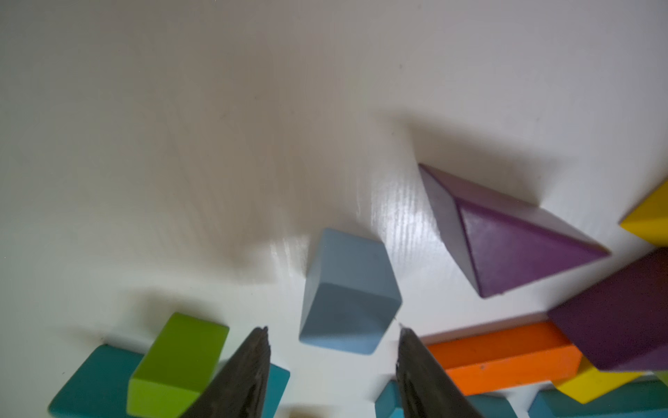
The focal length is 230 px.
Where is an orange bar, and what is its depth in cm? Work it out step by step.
Position in the image: (527, 354)
Endpoints: (501, 331), (511, 387)
Span in pixels = √((511 − 501)² + (387 − 331)²) = 57 px
Real span ≈ 3.1 cm
Depth = focal length × real span / span in pixels = 230 × 3.1 / 57 = 12.5 cm
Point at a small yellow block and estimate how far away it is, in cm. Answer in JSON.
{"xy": [592, 384], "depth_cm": 13.2}
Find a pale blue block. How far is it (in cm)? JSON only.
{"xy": [351, 292], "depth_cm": 7.9}
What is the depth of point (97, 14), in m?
0.068
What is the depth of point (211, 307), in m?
0.120
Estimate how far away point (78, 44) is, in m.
0.071
